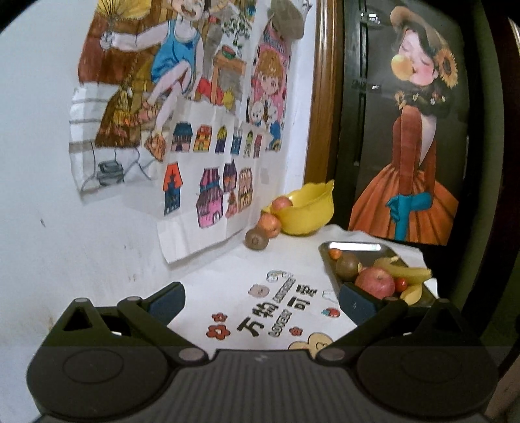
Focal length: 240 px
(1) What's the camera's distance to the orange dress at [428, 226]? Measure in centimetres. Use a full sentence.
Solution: The range from the camera to the orange dress at [428, 226] is 99.0 cm.
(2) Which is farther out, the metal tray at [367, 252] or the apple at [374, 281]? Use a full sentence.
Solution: Between the metal tray at [367, 252] and the apple at [374, 281], the object deeper in the scene is the metal tray.
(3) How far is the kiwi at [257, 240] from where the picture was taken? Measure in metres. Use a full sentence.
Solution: The distance between the lens and the kiwi at [257, 240] is 0.552 m.
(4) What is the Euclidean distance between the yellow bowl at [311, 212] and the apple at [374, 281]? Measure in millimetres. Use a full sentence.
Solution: The actual distance between the yellow bowl at [311, 212] and the apple at [374, 281] is close to 289 mm.
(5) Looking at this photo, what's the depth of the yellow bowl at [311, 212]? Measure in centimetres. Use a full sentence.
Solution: The camera is separated from the yellow bowl at [311, 212] by 61.8 cm.
